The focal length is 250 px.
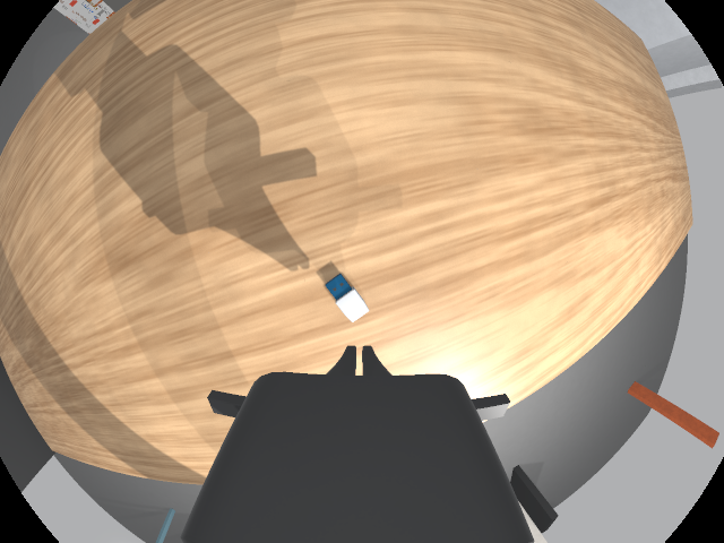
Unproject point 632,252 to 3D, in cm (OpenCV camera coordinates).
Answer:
(37.3, -2.6, 20.3)

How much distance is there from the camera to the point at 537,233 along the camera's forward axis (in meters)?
0.17

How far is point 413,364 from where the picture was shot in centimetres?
17.8

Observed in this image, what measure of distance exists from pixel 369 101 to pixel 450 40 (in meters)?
0.10

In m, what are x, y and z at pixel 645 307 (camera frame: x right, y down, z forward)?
(2.427, 0.305, 1.157)

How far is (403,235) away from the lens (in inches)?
6.33

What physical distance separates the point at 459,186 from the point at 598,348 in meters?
1.84

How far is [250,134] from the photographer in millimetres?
137

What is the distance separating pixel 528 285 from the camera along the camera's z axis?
0.18 metres

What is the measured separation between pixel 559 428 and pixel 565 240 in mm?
1953

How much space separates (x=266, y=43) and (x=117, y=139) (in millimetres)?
146

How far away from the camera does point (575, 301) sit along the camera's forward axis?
193 mm

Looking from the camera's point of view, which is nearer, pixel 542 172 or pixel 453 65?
pixel 453 65

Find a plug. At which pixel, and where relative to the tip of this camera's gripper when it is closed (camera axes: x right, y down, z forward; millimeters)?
(346, 298), offset (-8, -25, 24)

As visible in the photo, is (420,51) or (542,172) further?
(542,172)

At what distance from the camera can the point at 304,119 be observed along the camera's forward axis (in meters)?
0.14

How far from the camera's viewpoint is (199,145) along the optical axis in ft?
0.44
